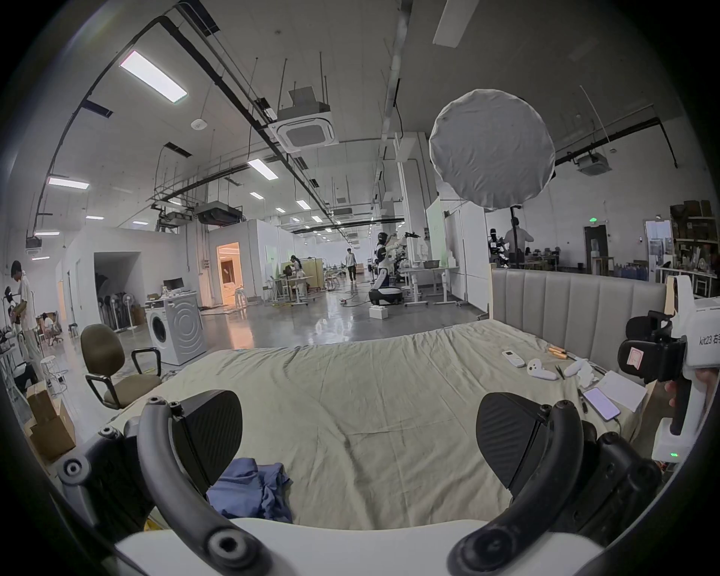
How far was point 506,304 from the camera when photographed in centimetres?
110.1

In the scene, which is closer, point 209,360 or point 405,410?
point 405,410

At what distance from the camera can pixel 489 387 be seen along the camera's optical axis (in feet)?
1.994

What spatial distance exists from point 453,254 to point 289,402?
4124mm

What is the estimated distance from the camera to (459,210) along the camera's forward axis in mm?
3388

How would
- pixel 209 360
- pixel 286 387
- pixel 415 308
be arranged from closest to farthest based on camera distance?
pixel 286 387
pixel 209 360
pixel 415 308

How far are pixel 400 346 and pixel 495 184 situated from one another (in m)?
1.207

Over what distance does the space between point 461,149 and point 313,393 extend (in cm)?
154.0

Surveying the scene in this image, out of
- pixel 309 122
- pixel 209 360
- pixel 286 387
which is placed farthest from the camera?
pixel 309 122

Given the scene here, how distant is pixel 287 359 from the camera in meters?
1.053

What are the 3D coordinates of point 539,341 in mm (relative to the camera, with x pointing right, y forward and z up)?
(886, 790, -259)

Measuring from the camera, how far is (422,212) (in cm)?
567.1

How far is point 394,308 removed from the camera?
4.082 metres

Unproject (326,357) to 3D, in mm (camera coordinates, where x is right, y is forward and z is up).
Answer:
(-177, 1064, -356)

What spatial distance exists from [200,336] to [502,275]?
3295 mm

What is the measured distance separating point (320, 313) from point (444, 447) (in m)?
4.182

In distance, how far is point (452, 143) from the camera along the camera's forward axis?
3.457 ft

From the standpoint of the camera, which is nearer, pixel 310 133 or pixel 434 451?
pixel 434 451

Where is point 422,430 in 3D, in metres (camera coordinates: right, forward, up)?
(0.173, 0.491, -0.391)

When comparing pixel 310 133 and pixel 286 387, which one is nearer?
pixel 286 387

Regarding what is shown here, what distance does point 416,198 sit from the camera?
5.666 metres

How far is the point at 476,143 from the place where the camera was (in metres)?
0.972

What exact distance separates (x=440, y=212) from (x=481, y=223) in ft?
5.134
